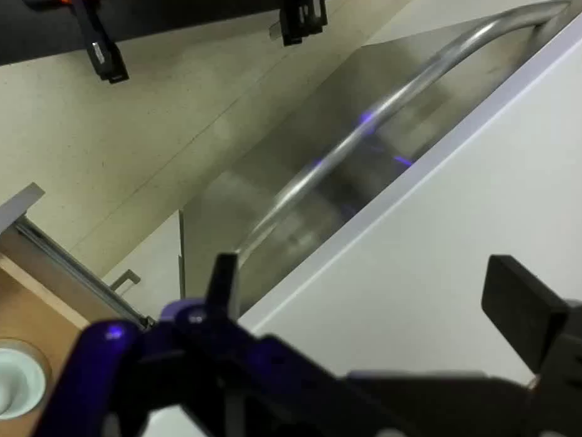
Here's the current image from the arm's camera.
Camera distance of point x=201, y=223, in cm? 88.3 centimetres
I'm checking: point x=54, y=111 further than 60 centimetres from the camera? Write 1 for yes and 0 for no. 1
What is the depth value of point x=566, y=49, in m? 0.439 metres
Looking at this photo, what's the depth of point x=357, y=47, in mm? 1176 millimetres
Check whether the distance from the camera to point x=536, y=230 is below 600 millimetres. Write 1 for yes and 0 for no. 1
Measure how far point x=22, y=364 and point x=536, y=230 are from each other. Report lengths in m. 0.603 metres
